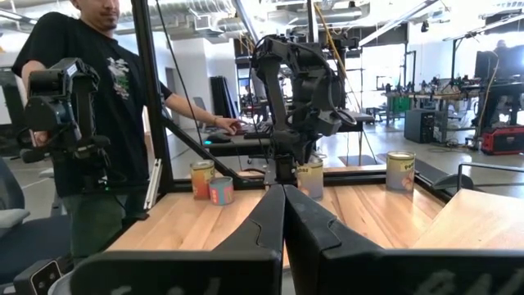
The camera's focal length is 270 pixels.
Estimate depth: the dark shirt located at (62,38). Approximately 0.765 m
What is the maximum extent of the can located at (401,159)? Approximately 0.101 m
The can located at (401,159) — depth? Approximately 0.666 m
